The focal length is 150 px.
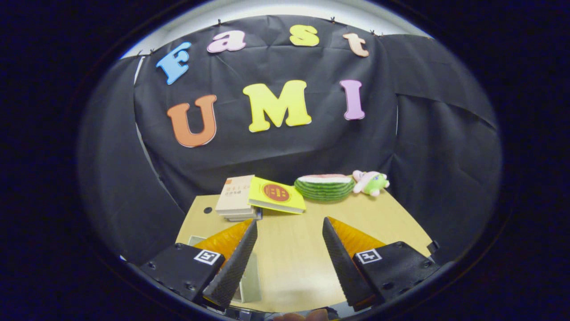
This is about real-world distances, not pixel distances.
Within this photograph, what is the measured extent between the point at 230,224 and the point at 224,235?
2.017 ft

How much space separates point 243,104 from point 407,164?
124.7cm

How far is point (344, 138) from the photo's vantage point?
34.86 inches

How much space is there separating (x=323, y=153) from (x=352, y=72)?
2.207 feet

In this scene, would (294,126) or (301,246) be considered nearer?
(301,246)

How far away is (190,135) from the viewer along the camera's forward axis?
0.72m

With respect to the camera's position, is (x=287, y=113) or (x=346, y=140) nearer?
(x=287, y=113)

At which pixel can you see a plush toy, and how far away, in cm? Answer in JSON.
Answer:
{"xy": [370, 182], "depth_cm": 67.2}

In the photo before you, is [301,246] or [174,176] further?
[174,176]

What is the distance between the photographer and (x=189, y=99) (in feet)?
2.06

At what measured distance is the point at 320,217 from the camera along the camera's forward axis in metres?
0.62

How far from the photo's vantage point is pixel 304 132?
825mm

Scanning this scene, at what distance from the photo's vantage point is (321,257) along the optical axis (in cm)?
42.2

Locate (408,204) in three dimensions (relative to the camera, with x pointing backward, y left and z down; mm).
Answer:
(-877, -986, 368)

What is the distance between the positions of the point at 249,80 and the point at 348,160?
0.85 metres

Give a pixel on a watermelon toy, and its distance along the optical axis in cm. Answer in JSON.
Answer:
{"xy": [324, 184], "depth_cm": 64.4}

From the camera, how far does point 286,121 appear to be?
78.4 cm

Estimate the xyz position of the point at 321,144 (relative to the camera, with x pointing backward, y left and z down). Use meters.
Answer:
(-0.871, -0.196, -0.155)

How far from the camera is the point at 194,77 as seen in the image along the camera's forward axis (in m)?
0.57

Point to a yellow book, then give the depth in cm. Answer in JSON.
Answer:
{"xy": [276, 195], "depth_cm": 64.6}
